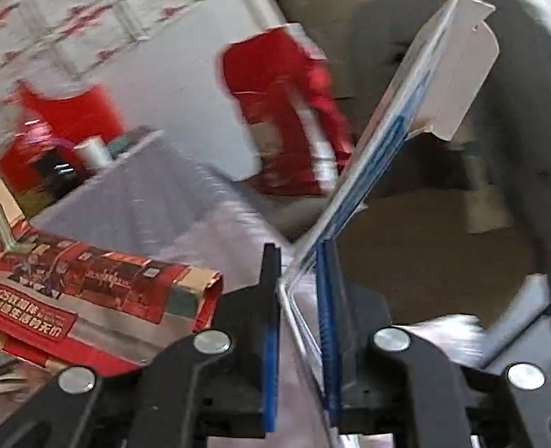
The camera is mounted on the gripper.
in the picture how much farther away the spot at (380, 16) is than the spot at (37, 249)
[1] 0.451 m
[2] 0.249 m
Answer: [1] 0.451 m
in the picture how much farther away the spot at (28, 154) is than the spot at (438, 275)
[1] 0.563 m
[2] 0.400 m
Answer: [2] 0.400 m
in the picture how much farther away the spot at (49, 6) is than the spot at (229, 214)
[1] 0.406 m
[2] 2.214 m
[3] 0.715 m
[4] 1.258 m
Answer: [3] 0.715 m
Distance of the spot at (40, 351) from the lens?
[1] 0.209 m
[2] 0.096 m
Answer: [1] 0.209 m
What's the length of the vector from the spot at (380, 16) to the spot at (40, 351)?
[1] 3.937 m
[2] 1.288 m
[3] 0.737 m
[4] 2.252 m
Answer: [3] 0.737 m
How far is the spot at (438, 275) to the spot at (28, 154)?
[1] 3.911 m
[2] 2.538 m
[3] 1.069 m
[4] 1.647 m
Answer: [3] 1.069 m
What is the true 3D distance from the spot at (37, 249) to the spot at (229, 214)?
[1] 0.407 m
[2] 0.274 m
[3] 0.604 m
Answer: [2] 0.274 m
